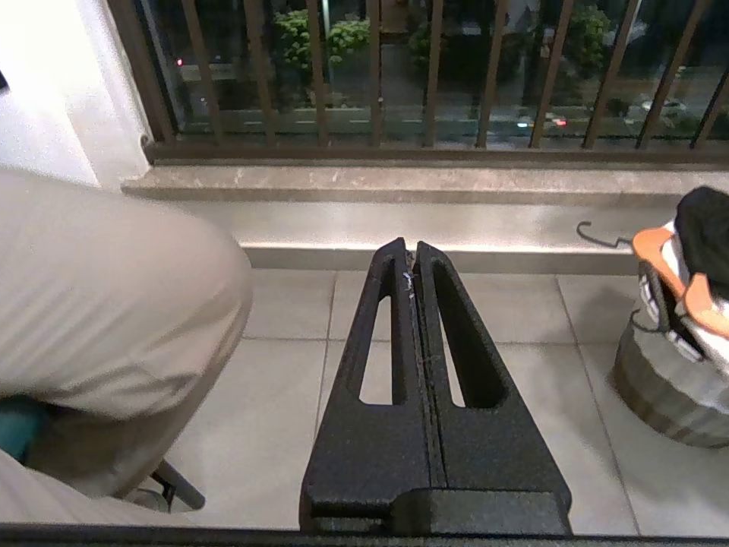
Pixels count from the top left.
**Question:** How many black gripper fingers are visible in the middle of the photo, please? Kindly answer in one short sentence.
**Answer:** There are two black gripper fingers.

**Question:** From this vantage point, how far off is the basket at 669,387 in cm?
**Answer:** It's roughly 86.3 centimeters from the lens.

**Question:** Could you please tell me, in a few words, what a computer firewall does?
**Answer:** Filters network traffic

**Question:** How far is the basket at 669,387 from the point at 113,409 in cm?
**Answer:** Somewhere around 87.3 centimeters.

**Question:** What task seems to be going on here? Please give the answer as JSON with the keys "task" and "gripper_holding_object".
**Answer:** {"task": "unclear; no manipulation is visibly under way", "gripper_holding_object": false}

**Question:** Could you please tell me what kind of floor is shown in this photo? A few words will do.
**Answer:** Light grey tiled floor

